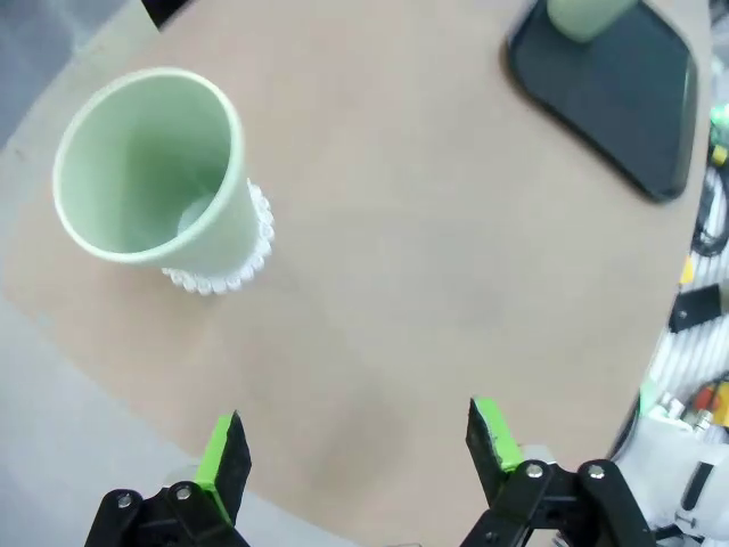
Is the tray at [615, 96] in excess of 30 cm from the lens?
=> yes
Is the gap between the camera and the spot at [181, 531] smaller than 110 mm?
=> yes
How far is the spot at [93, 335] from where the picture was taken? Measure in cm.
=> The depth is 26.3 cm.
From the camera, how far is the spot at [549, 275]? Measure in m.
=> I'd say 0.334 m.
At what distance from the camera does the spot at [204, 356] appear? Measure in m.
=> I'd say 0.278 m.
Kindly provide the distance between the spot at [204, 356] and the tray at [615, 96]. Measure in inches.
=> Close to 19.6 in.
